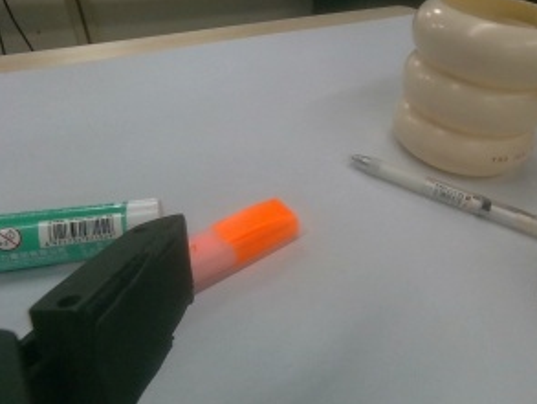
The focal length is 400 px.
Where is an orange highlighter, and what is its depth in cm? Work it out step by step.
Position in the image: (259, 228)
Opposite edges: (225, 218), (249, 262)
Apparent span = sqrt((249 - 225)**2 + (262 - 218)**2) = 50 px
Real span ~ 2.5 cm
Distance from the camera = focal length * real span / apparent span = 400 * 2.5 / 50 = 20.0 cm
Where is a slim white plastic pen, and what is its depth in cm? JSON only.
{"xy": [471, 202], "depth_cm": 24.2}
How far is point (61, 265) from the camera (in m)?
0.19
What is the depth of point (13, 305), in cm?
17.0
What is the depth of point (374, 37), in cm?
47.8
